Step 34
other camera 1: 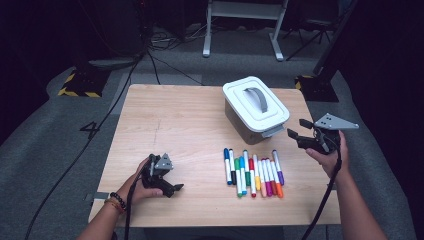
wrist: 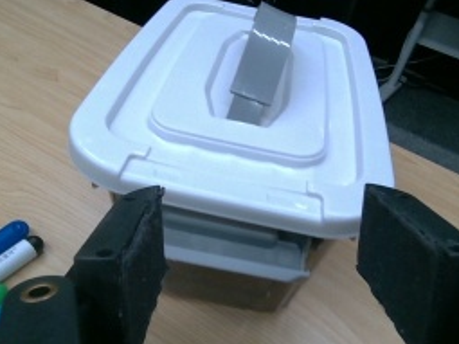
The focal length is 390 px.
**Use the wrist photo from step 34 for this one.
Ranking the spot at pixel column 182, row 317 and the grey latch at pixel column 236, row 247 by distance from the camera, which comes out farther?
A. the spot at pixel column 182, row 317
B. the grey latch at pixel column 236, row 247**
A

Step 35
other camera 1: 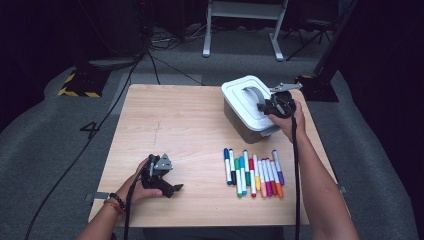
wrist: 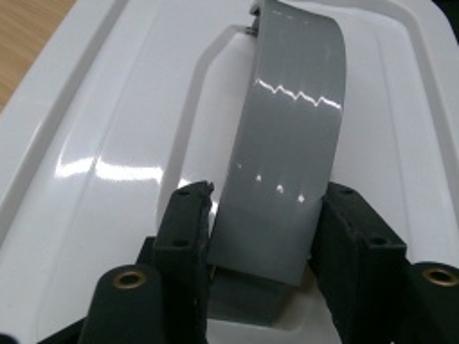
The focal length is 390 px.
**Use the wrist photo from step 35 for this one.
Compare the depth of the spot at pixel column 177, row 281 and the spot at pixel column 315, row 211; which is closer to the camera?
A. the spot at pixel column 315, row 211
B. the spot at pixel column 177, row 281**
B

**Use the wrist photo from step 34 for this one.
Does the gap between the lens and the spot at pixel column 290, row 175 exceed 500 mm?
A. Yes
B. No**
B

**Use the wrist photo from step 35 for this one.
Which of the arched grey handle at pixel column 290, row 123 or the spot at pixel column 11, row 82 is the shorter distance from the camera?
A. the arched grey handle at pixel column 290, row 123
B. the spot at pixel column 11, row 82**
A

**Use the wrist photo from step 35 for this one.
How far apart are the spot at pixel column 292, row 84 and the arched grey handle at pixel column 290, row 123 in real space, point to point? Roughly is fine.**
13 mm

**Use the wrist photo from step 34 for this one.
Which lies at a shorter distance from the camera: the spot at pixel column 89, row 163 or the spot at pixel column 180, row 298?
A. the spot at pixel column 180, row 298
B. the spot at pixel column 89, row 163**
B

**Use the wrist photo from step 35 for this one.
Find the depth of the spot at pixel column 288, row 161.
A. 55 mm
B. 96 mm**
B

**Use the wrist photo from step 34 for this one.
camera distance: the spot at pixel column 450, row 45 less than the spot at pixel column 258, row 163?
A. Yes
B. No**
B

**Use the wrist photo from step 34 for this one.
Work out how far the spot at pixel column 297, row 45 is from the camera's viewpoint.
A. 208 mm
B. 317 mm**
B

